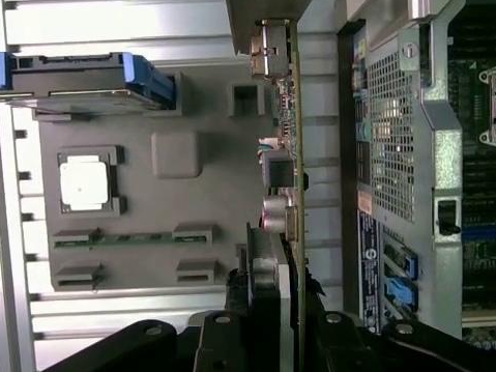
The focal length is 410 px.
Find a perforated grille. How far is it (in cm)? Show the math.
Position in the image: (389, 84)
Endpoints: (390, 55), (391, 211)
Size in pixels = √((391 − 390)² + (211 − 55)²) = 156 px
Real size ≈ 11.0 cm
Distance from the camera = focal length × real size ÷ size in pixels = 410 × 11.0 ÷ 156 = 28.9 cm
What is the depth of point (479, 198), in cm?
37.6
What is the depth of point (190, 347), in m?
0.103
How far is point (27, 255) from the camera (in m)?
0.397
